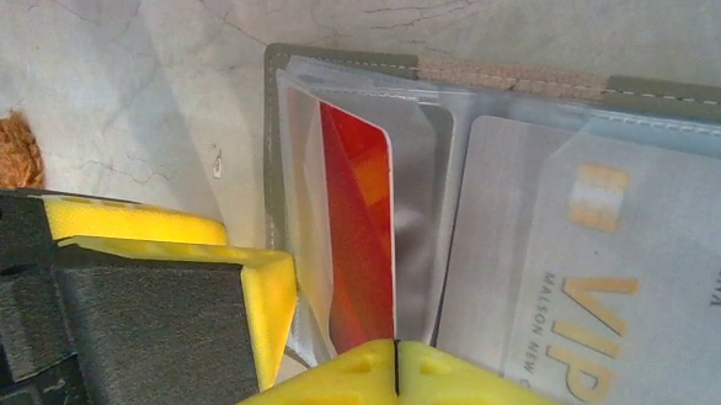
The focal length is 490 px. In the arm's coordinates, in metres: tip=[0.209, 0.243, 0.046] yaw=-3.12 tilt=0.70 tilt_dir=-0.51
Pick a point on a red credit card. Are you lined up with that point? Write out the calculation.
Red credit card: at (361, 222)
Spot straight below the gripper: (461, 322)
Error right in the image ~ -0.018 m
Error up in the image ~ 0.024 m
Image right, in the arm's axes = (cos(yaw), sin(yaw)) = (cos(-3.12), sin(-3.12)) = (-1.000, -0.022)
Image up, in the arm's axes = (-sin(yaw), cos(yaw)) = (0.022, -1.000)
Move = error right * image right + error up * image up = -0.018 * (-1.000, -0.022) + 0.024 * (0.022, -1.000) = (0.019, -0.024) m
New position = tip + move = (0.209, 0.243) + (0.019, -0.024) = (0.228, 0.219) m
Distance to move = sqrt(0.019**2 + (-0.024)**2) = 0.031 m
Lined up (within 0.02 m)? 0.031 >= 0.02, so no
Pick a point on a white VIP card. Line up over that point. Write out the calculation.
White VIP card: at (615, 283)
Spot straight below the gripper: (461, 322)
Error right in the image ~ 0.032 m
Error up in the image ~ 0.013 m
Image right, in the arm's axes = (cos(yaw), sin(yaw)) = (cos(-3.12), sin(-3.12)) = (-1.000, -0.022)
Image up, in the arm's axes = (-sin(yaw), cos(yaw)) = (0.022, -1.000)
Move = error right * image right + error up * image up = 0.032 * (-1.000, -0.022) + 0.013 * (0.022, -1.000) = (-0.032, -0.014) m
New position = tip + move = (0.209, 0.243) + (-0.032, -0.014) = (0.177, 0.229) m
Distance to move = sqrt((-0.032)**2 + (-0.014)**2) = 0.035 m
Lined up already (within 0.02 m)? 0.035 >= 0.02, so no
